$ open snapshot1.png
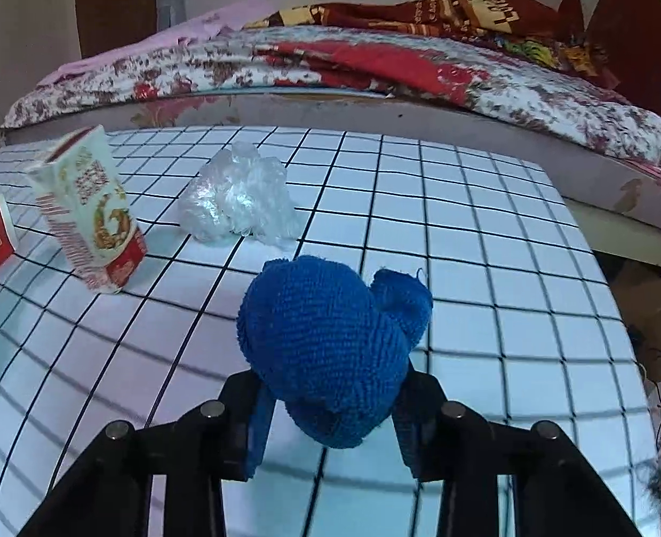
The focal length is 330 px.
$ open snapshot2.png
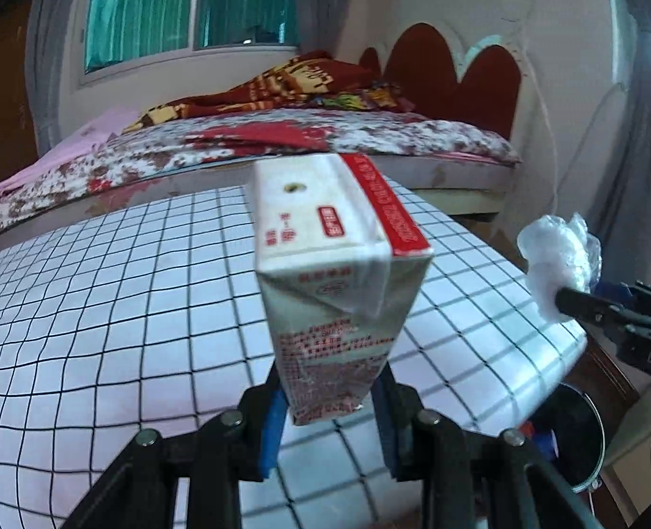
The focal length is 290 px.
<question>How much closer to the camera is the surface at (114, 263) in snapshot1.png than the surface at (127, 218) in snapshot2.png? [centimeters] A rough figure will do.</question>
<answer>23</answer>
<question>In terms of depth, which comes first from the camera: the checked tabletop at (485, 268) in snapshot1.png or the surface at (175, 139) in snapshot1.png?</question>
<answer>checked tabletop at (485, 268) in snapshot1.png</answer>
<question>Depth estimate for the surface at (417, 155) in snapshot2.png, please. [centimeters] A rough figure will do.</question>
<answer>72</answer>
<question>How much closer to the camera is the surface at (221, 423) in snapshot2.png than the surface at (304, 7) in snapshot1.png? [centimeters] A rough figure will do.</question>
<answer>88</answer>
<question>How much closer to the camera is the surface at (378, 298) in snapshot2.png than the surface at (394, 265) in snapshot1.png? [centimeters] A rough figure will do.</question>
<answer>16</answer>
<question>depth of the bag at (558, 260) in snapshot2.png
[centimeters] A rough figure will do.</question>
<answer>15</answer>
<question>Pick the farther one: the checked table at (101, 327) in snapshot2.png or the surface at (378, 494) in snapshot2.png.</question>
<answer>checked table at (101, 327) in snapshot2.png</answer>
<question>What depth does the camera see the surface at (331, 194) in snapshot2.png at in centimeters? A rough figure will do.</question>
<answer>7</answer>
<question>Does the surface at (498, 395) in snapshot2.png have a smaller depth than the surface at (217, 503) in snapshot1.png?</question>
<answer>no</answer>
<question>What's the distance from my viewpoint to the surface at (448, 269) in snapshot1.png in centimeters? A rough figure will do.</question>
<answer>22</answer>
